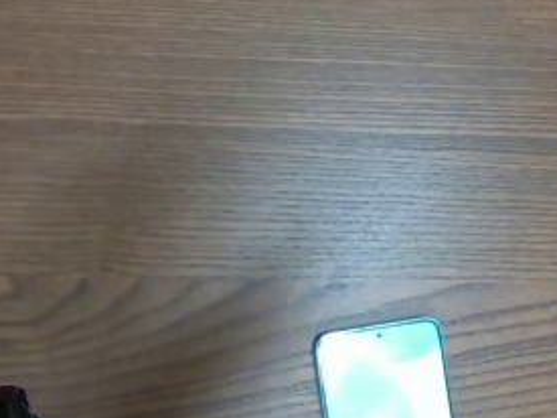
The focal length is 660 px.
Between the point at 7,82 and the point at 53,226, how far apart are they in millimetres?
88

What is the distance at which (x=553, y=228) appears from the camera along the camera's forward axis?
407 millimetres

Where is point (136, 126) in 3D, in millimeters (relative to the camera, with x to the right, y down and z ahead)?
(-82, -49, 397)

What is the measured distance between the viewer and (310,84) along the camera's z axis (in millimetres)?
406

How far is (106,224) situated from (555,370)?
0.941 feet

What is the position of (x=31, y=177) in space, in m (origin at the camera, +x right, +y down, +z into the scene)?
(-0.139, -0.018, 0.391)

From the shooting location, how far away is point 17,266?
1.267ft

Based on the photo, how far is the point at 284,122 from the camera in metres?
0.403

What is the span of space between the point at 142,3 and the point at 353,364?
9.79 inches

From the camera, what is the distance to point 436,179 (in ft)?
1.329

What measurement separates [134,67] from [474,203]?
0.223m

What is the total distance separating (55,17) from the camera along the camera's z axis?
40.0 cm

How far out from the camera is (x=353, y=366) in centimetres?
38.3

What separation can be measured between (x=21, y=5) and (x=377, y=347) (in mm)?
289

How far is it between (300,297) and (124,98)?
0.513 ft

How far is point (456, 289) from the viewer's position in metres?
0.399

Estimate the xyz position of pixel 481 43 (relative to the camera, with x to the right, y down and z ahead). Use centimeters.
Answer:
(13.2, -10.8, 41.6)

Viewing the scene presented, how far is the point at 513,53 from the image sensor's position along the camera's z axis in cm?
41.6
